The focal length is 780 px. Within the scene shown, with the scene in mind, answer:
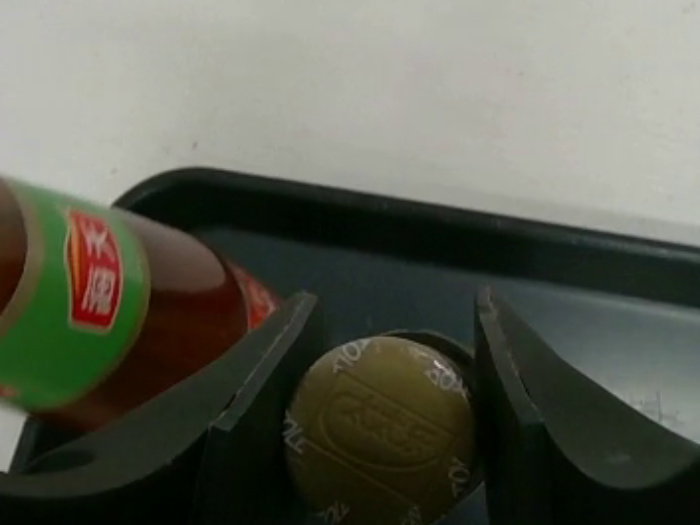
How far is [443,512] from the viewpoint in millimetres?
103

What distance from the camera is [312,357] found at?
0.135 m

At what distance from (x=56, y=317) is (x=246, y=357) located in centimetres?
4.1

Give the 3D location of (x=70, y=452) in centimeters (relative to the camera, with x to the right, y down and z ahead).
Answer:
(-2.7, 1.9, 8.1)

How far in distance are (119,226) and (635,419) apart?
106 mm

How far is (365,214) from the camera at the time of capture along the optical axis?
26.3 cm

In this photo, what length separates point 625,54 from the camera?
0.920ft

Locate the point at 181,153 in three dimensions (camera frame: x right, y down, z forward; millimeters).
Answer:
(-65, -42, 306)

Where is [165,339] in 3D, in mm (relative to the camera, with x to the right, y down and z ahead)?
(-37, 15, 162)

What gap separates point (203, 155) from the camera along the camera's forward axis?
0.998 feet

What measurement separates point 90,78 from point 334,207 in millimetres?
129

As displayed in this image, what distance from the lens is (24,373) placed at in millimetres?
136

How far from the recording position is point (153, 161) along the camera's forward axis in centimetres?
30.8

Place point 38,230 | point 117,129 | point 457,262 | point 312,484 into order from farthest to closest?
1. point 117,129
2. point 457,262
3. point 38,230
4. point 312,484

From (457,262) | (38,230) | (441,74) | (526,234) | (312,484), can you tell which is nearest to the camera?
(312,484)

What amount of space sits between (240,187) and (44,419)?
5.07 inches

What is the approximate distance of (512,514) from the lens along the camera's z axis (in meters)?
0.093

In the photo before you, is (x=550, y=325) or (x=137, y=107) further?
(x=137, y=107)

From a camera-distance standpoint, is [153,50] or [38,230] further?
[153,50]

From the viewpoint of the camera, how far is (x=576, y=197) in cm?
27.1

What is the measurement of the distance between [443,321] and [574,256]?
1.99 inches

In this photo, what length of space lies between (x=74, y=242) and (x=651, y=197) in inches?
7.90

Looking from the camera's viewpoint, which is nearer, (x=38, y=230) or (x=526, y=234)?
(x=38, y=230)
